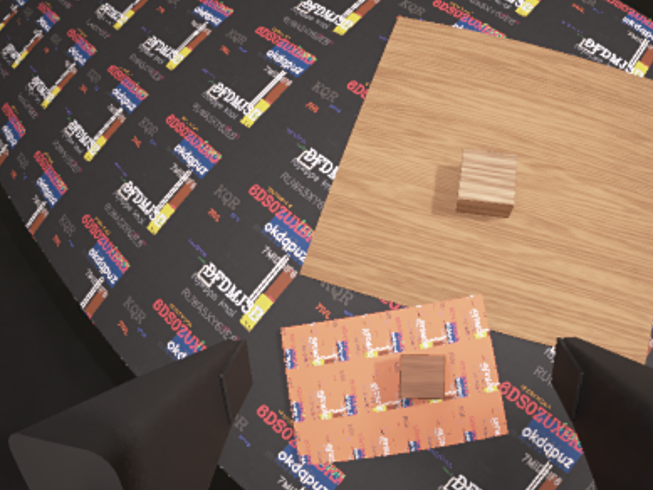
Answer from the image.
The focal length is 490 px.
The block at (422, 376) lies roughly 284 mm from the fingertips.
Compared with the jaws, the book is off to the left.
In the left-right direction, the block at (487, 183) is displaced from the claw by 86 mm right.
